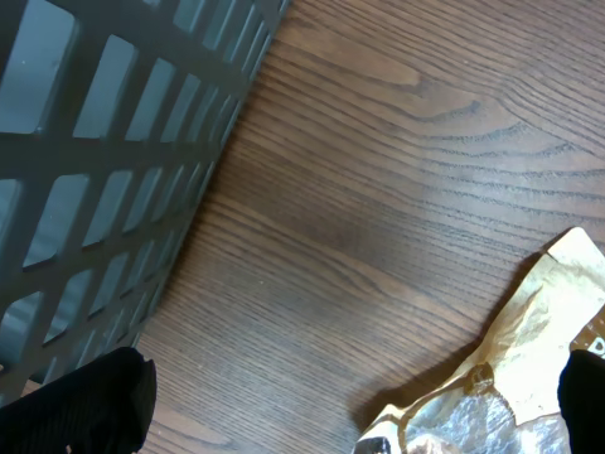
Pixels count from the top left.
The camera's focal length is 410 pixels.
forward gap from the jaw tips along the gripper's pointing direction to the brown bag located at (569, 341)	11.2 centimeters.
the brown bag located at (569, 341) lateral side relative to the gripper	Right.
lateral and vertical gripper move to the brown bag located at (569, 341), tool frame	Right: 13.1 centimeters, down: 9.0 centimeters.
